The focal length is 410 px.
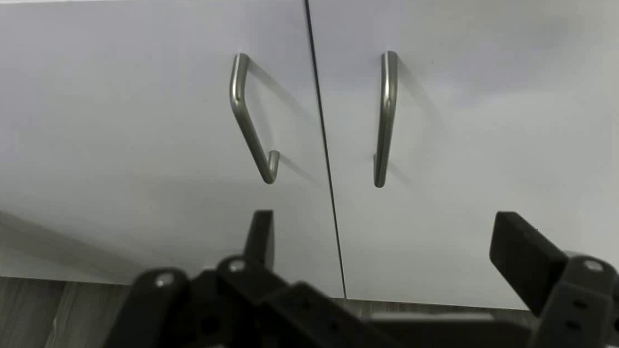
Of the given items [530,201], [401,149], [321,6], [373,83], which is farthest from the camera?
[530,201]

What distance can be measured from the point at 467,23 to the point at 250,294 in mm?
191

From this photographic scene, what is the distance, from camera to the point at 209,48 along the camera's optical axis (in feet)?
0.804

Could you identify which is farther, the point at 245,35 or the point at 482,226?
the point at 482,226

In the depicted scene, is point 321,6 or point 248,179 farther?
point 248,179

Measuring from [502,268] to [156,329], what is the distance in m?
0.122

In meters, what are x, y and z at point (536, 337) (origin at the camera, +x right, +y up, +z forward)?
(0.044, -0.032, 0.079)

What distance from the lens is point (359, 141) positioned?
0.329 metres

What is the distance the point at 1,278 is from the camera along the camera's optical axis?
1.023m

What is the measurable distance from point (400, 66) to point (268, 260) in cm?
16.2

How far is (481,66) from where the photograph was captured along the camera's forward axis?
0.248 metres

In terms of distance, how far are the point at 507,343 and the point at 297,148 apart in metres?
0.270

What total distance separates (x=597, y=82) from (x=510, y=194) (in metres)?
0.160

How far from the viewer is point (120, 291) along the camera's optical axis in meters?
0.995

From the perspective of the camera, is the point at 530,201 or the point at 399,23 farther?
the point at 530,201

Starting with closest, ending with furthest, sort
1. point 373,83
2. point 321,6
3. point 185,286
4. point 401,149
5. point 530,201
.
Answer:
point 185,286 → point 321,6 → point 373,83 → point 401,149 → point 530,201

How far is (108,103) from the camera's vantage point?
30.5 cm

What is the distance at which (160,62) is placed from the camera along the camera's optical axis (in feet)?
0.849

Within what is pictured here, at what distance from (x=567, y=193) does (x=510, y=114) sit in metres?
0.152

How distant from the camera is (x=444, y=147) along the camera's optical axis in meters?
0.331

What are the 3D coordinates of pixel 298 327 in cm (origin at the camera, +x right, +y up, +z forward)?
(-0.2, -3.2, 8.4)

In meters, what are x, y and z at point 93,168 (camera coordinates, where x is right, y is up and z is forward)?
(-0.219, 0.006, 0.411)

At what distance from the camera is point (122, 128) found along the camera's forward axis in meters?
0.338
